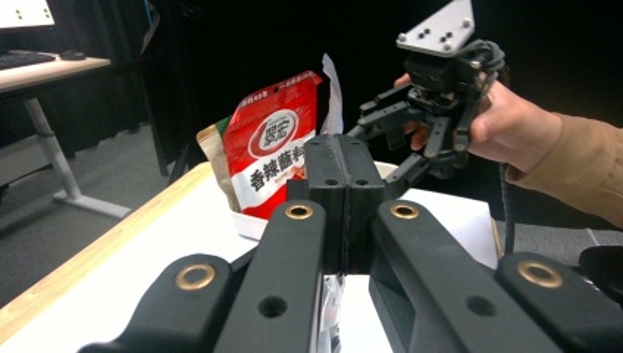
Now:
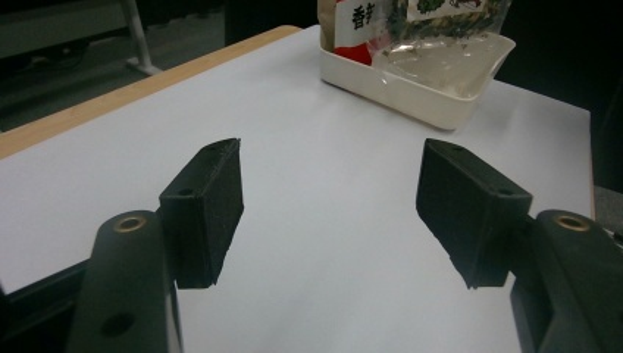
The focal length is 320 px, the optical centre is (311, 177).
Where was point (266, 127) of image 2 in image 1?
hidden
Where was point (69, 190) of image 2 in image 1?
out of view
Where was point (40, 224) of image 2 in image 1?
out of view
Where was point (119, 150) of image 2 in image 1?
out of view
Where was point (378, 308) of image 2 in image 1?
out of view
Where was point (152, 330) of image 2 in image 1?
on the gripper
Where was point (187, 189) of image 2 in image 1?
on the gripper
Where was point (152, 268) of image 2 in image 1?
on the gripper
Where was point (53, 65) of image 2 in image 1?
out of view
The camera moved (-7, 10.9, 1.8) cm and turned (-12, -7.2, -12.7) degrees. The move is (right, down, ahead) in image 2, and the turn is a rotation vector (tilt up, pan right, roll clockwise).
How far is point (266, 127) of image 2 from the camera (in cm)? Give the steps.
Match in image 1: hidden, so can't triangulate
Depth ~ 38.3 cm
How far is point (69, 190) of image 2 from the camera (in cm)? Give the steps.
Match in image 1: out of view, so can't triangulate
Depth ~ 28.3 cm
